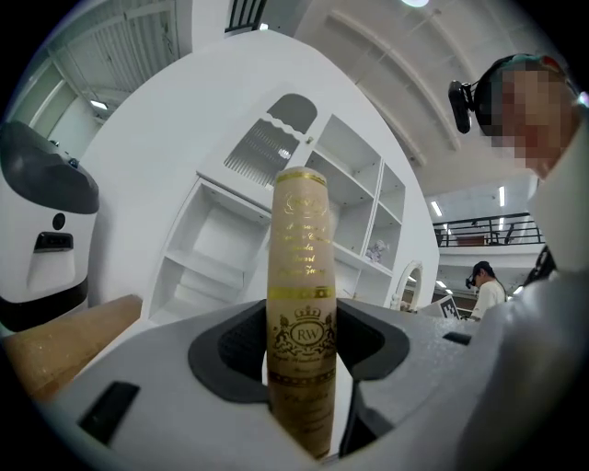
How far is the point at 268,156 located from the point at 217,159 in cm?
16.8

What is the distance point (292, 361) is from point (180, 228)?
18.32 inches

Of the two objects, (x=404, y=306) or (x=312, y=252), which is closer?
(x=312, y=252)

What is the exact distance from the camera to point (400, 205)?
30.44 inches

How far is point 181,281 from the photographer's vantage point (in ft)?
1.67

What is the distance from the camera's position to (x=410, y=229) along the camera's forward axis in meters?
1.22

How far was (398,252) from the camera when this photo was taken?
2.279 feet

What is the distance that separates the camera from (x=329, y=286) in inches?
3.80

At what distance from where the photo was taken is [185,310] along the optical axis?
1.474 ft

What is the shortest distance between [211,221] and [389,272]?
3.079 ft

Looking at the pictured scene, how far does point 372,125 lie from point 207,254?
5.983 feet

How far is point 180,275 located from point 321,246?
679 mm

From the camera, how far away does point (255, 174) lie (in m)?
0.42

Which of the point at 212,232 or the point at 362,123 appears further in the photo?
the point at 362,123

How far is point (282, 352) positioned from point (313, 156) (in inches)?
24.98

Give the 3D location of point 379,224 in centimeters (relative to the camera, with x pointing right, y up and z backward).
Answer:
(54.5, 6.3, -82.9)

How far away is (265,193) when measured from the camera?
421mm

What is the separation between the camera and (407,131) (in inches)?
123.34

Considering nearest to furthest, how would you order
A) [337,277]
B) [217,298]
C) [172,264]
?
[172,264]
[217,298]
[337,277]

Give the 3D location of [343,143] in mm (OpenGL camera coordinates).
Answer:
(284, 548, -720)

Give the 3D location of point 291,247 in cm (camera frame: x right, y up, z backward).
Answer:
(-0.3, -1.0, -9.8)

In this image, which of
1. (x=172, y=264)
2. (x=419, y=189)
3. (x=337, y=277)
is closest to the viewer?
(x=172, y=264)

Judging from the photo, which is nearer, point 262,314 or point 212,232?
point 262,314
